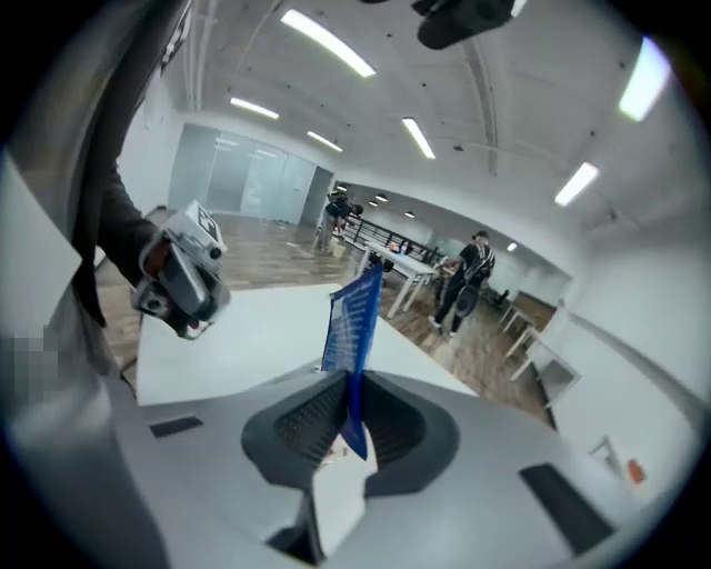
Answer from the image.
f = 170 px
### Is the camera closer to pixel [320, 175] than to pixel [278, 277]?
no

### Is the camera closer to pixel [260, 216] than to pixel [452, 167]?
no

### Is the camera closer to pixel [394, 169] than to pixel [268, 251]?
no

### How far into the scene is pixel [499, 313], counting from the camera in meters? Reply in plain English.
I'd say 4.78 metres.

